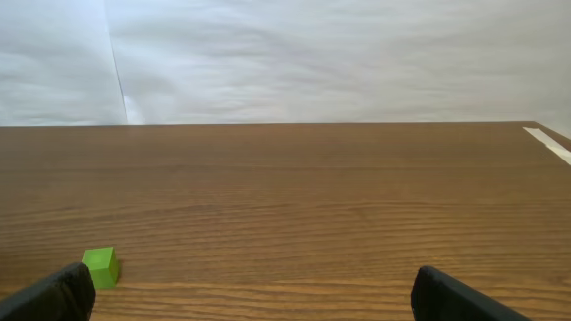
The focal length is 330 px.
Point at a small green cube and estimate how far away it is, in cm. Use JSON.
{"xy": [100, 260], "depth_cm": 29.9}
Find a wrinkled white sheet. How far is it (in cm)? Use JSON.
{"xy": [25, 73], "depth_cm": 57.4}
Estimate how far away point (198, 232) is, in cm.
36.9
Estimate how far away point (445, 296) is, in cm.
8.1
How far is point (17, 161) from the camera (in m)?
0.506
